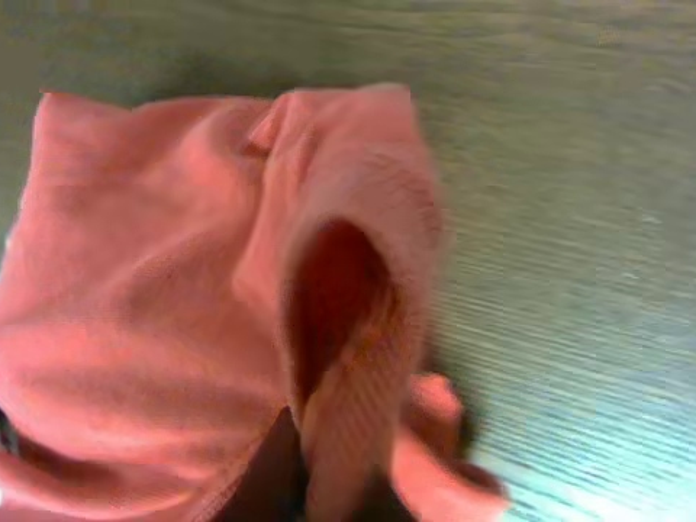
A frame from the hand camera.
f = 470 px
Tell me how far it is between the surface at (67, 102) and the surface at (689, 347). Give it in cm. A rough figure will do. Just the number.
21
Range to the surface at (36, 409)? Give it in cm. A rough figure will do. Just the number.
12
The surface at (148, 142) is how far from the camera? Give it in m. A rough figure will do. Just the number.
0.15
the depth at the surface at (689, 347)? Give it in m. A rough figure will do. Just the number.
0.15
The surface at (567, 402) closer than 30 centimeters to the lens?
yes
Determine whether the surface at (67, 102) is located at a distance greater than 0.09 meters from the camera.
yes
